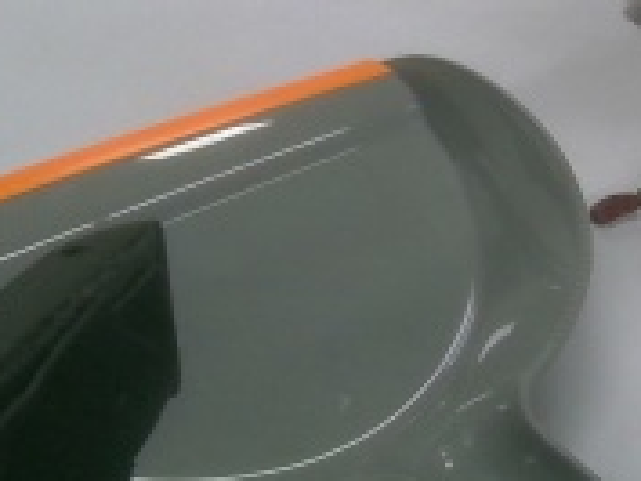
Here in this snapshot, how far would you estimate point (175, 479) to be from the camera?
173mm

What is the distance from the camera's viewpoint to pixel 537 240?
222mm

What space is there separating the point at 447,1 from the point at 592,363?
0.181 metres

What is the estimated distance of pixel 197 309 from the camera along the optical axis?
0.205 metres

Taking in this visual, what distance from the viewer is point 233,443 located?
17.9 centimetres

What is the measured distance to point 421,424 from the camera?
183mm

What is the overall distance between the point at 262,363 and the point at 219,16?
0.162 meters

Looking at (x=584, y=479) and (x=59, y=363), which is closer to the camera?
(x=59, y=363)

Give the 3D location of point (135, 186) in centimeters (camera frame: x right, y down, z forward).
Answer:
(-5.0, -1.6, 23.1)

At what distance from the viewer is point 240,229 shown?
0.223m

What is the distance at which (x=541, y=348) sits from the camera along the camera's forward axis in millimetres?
196

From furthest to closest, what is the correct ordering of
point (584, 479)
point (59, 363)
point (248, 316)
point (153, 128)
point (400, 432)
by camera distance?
point (153, 128) > point (248, 316) > point (400, 432) > point (584, 479) > point (59, 363)

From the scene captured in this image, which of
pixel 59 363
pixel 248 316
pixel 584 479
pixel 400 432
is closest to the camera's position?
pixel 59 363

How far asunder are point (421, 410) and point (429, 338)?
2.1 centimetres

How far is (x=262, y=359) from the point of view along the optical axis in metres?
0.195

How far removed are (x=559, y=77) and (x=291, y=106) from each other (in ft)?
0.335

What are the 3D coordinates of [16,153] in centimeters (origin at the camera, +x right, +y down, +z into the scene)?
(-8.8, -2.6, 24.7)

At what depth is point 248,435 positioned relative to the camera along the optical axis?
0.181 meters

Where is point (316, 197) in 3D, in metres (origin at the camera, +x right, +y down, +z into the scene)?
(0.000, -0.013, 0.233)

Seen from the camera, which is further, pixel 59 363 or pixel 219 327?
pixel 219 327

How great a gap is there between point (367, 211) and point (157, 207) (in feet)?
0.191

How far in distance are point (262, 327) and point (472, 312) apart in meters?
0.054

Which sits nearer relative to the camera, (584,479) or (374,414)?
(584,479)
